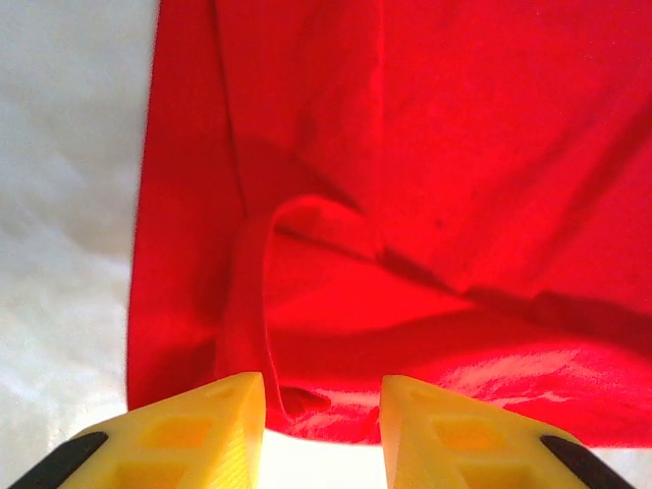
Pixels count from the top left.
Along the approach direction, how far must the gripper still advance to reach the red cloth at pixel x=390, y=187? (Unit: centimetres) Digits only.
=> 9.3
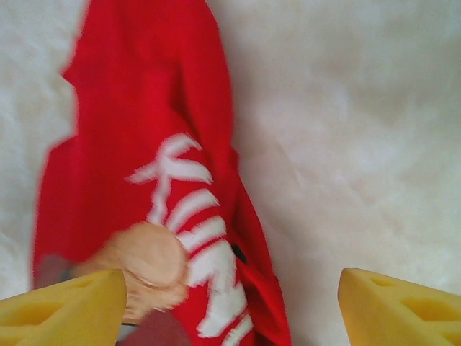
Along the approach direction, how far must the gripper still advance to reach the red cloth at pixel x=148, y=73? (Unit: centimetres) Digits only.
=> 15.4
